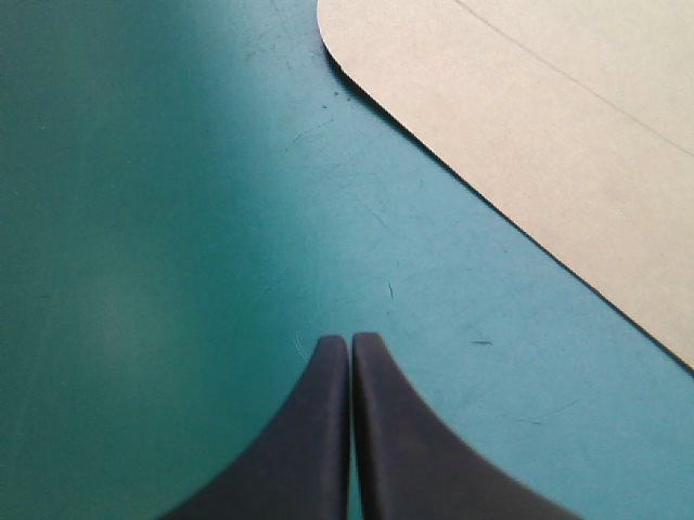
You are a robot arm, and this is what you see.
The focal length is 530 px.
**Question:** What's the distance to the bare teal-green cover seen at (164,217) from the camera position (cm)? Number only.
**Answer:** 31.7

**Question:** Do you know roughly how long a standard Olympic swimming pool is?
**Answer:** 50 metres

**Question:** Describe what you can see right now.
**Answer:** I see a scuffed teal-green surface with part of a flat, beige, round-cornered item in the upper right, and the dark tips of my gripper at the bottom.

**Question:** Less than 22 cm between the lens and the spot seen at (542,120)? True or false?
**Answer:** false

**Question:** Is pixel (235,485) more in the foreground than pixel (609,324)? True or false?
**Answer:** true

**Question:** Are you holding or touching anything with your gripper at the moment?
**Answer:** No, my gripper looks closed with nothing held in it.

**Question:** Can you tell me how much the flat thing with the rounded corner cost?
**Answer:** I can't tell what it cost, since a photo doesn't show its price.

